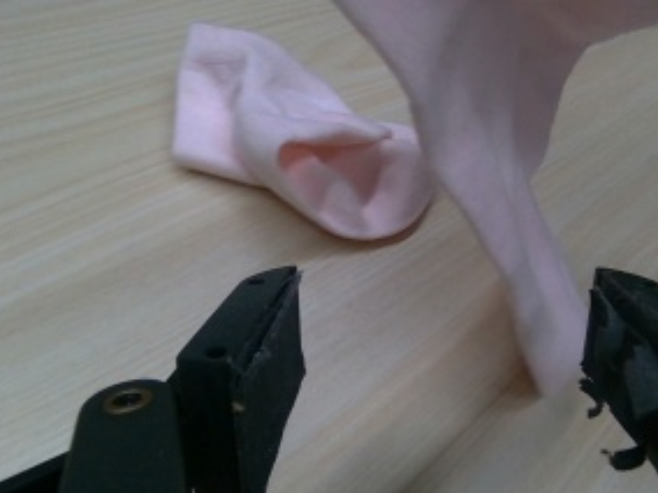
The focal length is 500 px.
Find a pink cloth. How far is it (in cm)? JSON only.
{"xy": [269, 133], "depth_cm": 16.1}
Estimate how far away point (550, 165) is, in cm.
24.1
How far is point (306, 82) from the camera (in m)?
0.22
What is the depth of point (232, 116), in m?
0.18
